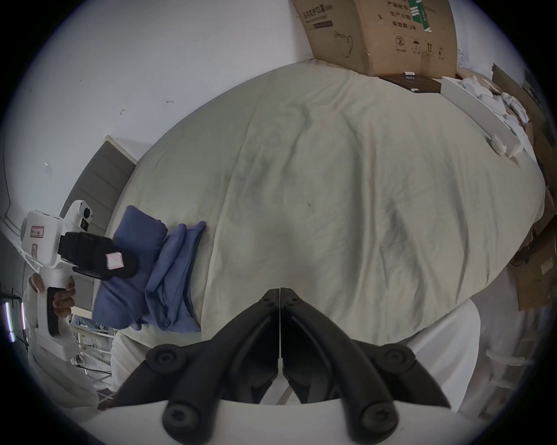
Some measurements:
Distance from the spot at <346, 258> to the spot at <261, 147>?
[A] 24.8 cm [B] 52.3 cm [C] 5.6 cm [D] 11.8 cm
A
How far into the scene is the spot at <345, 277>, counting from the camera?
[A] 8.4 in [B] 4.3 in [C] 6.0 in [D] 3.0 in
C
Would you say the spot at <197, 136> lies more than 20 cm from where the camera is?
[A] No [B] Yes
B
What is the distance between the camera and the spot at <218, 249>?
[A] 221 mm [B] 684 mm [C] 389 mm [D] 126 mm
A
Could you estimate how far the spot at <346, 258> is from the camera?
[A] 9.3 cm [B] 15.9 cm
B
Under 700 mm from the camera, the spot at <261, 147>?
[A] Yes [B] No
A
